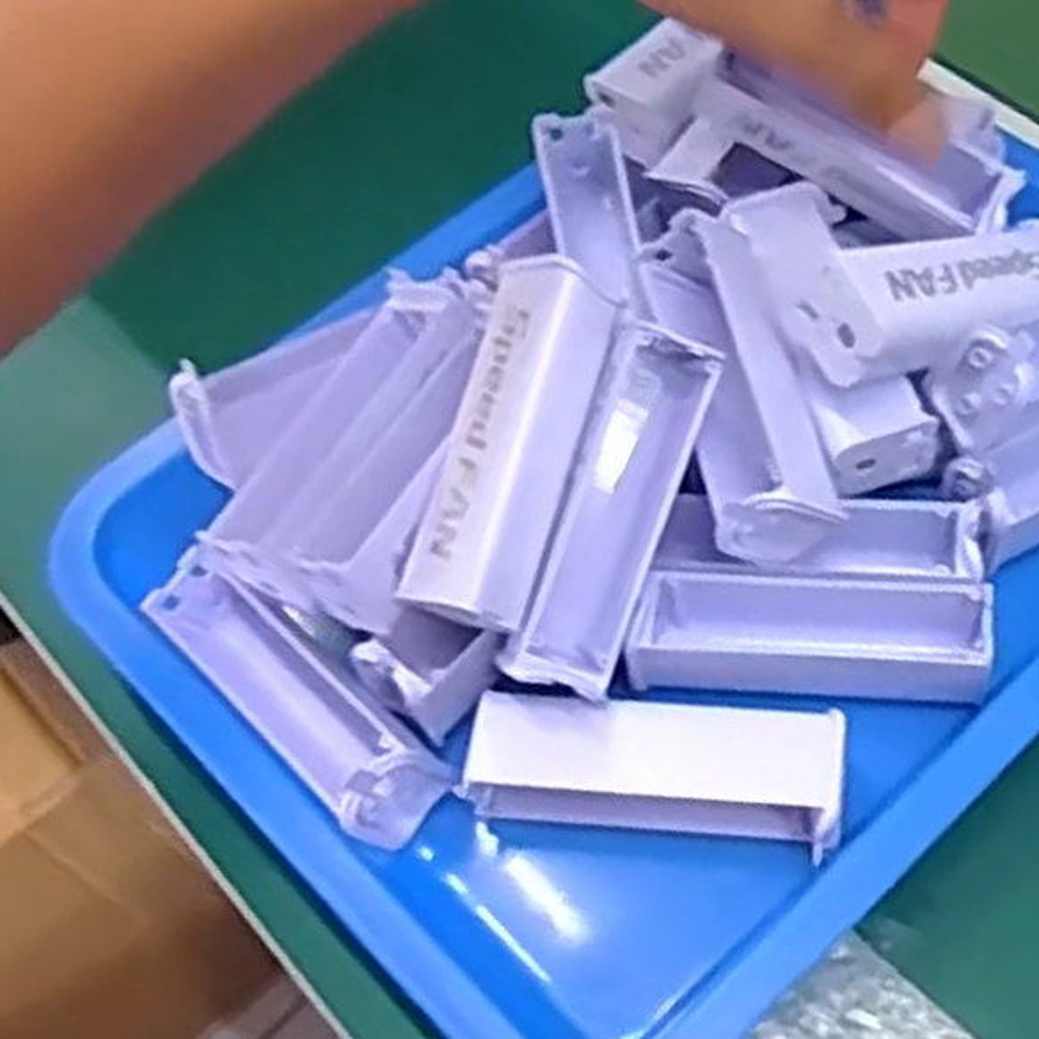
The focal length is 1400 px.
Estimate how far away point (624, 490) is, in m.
0.374
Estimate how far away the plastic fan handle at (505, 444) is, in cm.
38.2
